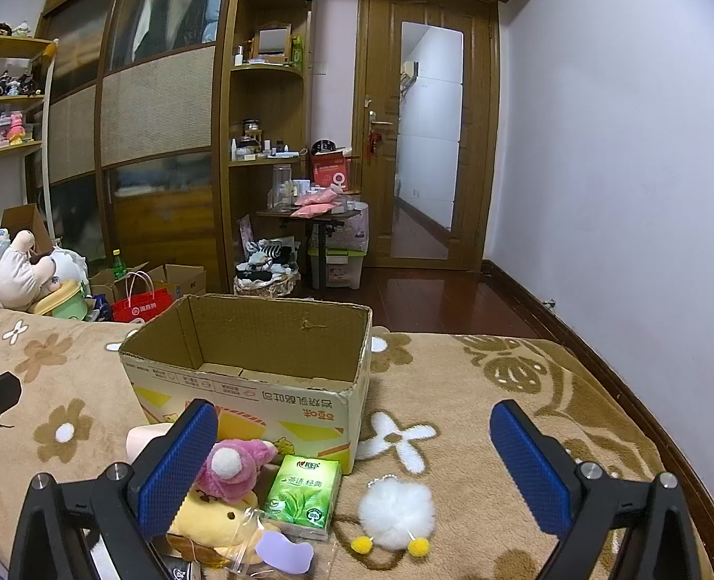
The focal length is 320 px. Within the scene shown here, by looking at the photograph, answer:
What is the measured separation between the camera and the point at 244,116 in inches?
51.88

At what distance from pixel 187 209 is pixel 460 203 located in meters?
1.593

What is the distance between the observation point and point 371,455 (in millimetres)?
293

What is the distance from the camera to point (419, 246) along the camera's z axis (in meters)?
2.124

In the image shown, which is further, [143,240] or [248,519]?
[143,240]

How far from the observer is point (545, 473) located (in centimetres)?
6.2

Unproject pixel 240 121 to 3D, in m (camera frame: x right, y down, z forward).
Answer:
(-0.529, -0.783, 1.274)

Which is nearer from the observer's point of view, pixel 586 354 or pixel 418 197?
pixel 586 354

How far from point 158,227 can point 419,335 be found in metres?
1.430

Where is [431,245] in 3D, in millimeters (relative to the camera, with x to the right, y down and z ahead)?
(496, -300, 2122)

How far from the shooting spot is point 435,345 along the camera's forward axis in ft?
1.552

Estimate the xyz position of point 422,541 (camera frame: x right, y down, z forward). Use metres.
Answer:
(0.048, 0.181, 0.178)

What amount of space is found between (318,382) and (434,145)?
73.04 inches

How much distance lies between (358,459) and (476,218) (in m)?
1.989

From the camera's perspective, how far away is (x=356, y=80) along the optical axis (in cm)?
161.0

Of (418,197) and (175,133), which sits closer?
(175,133)

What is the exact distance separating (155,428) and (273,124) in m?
1.504

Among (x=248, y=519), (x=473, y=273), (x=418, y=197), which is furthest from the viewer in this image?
(x=473, y=273)

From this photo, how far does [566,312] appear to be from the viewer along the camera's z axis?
1303mm

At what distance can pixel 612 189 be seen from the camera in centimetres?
95.3

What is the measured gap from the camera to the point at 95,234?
53.29 inches

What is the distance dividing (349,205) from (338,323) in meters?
1.067

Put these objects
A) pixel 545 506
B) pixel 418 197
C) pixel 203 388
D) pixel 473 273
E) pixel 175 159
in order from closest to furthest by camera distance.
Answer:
pixel 545 506
pixel 203 388
pixel 175 159
pixel 418 197
pixel 473 273
